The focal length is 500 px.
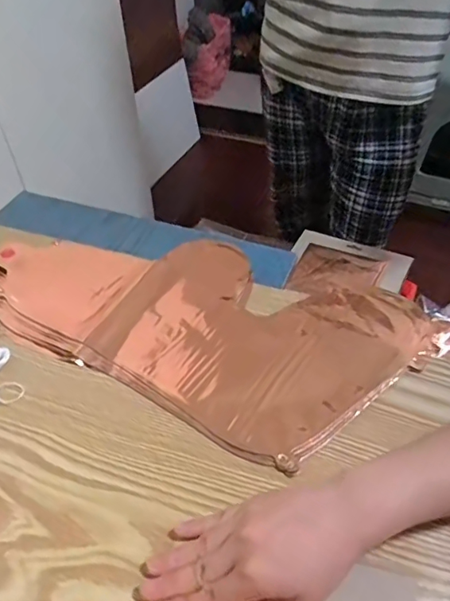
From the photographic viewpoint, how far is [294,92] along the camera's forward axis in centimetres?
96.5

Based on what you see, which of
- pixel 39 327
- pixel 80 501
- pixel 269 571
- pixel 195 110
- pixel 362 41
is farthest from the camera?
pixel 195 110

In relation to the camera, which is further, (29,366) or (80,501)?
(29,366)

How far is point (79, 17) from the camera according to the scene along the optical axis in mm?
1293

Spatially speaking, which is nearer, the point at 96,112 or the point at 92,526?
the point at 92,526

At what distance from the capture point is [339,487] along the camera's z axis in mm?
331

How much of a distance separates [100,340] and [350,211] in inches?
29.31

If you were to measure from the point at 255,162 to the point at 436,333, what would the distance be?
1.931 ft

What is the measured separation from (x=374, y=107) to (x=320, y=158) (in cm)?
18.0

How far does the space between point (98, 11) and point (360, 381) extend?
1228mm

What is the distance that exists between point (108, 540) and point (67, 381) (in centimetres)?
15.1

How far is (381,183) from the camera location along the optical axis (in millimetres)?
1013

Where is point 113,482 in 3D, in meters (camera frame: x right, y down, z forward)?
(-0.088, 0.143, 0.389)

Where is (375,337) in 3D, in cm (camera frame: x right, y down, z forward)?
(14.6, 3.6, 48.4)

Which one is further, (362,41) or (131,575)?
(362,41)

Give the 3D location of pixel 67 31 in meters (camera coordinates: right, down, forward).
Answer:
(-0.411, -0.703, 1.325)

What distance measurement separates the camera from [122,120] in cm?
152.2

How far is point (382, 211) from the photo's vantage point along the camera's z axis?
1055mm

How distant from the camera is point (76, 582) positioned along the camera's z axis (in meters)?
0.339

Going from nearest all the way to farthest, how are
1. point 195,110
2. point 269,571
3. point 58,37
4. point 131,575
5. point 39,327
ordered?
1. point 269,571
2. point 131,575
3. point 39,327
4. point 58,37
5. point 195,110

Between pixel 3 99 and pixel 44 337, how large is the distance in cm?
126.5

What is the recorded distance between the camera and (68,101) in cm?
149.4

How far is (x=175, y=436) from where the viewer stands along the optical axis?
413 mm
